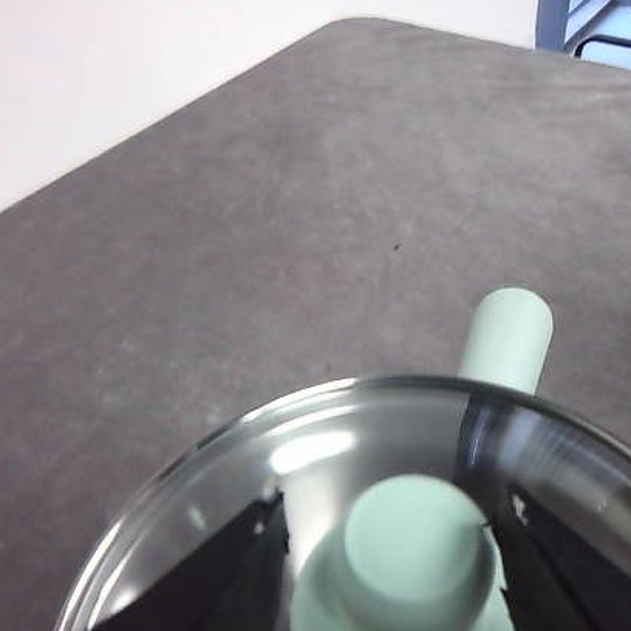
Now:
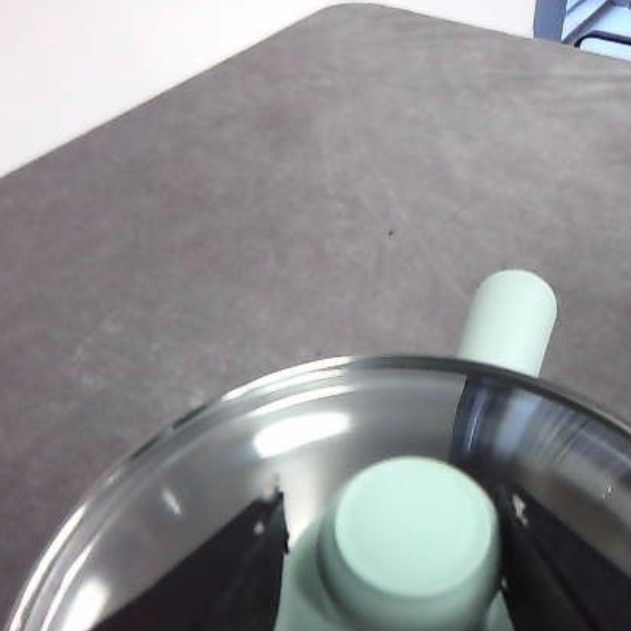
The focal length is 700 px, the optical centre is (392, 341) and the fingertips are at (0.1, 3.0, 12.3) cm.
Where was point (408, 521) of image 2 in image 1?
[410, 533]
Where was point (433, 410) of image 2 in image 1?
[438, 426]
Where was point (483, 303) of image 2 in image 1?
[483, 321]
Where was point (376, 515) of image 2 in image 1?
[380, 528]
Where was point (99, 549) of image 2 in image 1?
[132, 564]
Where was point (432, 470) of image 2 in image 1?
[431, 486]
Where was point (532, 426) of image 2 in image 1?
[533, 440]
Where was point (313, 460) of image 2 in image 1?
[325, 474]
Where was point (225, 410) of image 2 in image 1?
[244, 430]
